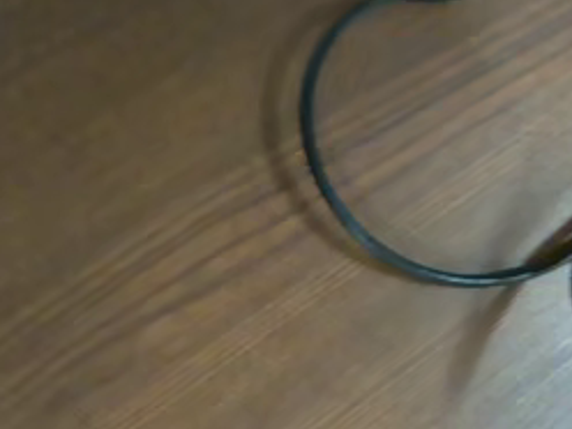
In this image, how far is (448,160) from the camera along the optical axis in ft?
1.07

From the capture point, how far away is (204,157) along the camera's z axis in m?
0.31

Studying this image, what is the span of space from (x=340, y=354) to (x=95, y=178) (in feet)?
0.39

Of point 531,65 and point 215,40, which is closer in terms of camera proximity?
point 215,40

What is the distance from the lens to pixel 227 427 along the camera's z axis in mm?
296

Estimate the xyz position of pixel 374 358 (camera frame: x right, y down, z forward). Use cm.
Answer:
(3.7, 6.0, 30.9)

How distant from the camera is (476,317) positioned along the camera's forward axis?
31.8cm

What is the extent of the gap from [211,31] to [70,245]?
0.343ft

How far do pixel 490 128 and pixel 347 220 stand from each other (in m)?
0.08

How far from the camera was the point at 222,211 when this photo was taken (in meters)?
0.31

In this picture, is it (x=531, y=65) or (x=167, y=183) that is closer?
(x=167, y=183)

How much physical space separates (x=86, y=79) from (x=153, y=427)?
13.9 centimetres

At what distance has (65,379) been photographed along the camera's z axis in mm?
290

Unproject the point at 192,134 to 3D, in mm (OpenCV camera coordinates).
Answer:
(-37, -32, 312)

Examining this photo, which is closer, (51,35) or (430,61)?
(51,35)

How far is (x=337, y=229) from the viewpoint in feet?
1.03

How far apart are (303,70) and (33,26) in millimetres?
108

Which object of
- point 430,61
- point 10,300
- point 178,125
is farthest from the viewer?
point 430,61

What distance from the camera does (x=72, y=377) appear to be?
0.29m

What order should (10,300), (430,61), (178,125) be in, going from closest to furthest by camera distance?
(10,300) < (178,125) < (430,61)

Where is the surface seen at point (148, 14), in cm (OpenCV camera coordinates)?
(-5.5, -8.2, 31.7)

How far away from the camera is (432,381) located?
0.31m

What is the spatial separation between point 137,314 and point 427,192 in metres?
0.13
